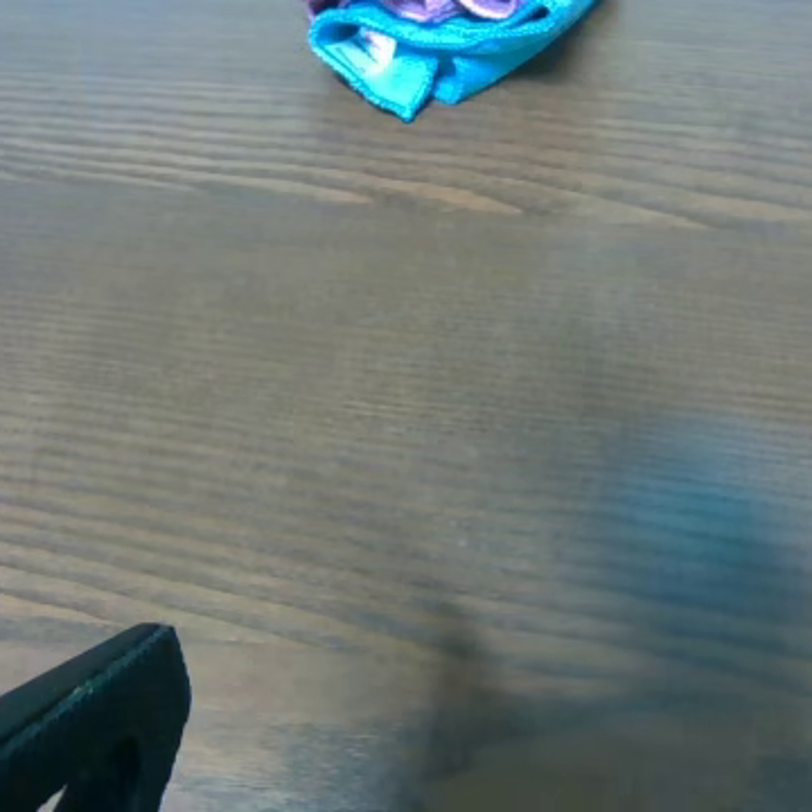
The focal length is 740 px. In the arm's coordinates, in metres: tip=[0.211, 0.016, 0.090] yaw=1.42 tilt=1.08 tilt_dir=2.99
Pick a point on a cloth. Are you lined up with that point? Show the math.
Cloth: at (402, 59)
Where the gripper would land if lowered straight down: (509, 792)
Offset right in the image ≈ -0.051 m
Offset up in the image ≈ 0.289 m
Image right, in the arm's axes = (cos(yaw), sin(yaw)) = (cos(1.42), sin(1.42)) = (0.150, 0.989)
Image up, in the arm's axes = (-sin(yaw), cos(yaw)) = (-0.989, 0.150)
Move = offset right · image right + offset up · image up = -0.051 · (0.150, 0.989) + 0.289 · (-0.989, 0.150) = (-0.293, -0.007) m
Target = tip + move = (0.211, 0.016) + (-0.293, -0.007) = (-0.082, 0.009) m
Length of the move = √((-0.293)² + (-0.007)²) = 0.293 m
Lined up (within 0.02 m)? 0.293 ≥ 0.02, so no
